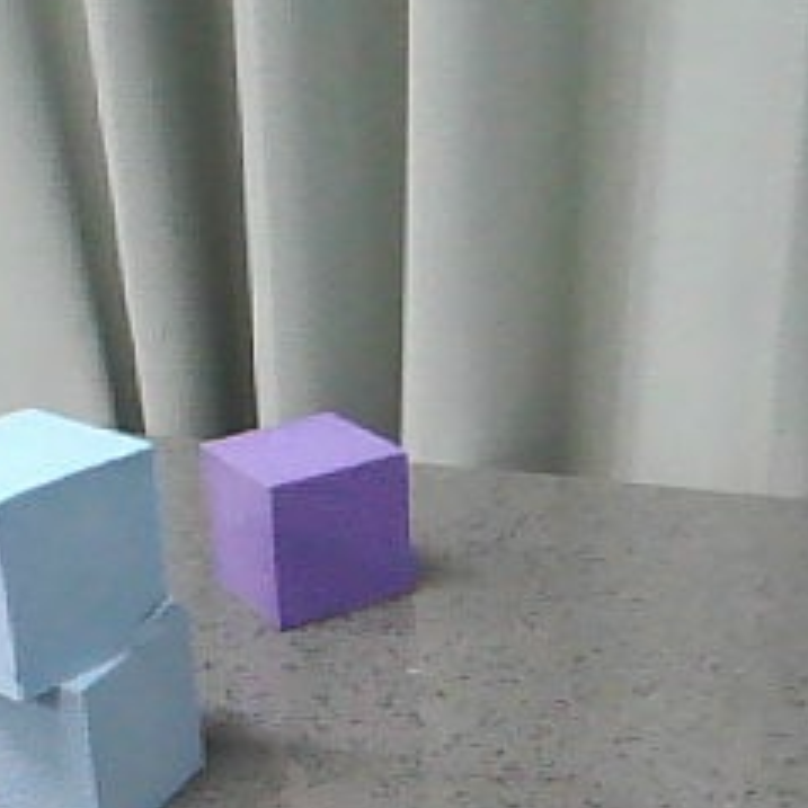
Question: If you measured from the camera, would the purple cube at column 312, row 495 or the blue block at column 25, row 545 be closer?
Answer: the blue block

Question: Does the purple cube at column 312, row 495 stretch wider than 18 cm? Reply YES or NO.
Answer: NO

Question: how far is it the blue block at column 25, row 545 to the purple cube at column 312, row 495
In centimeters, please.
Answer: 18.4 cm

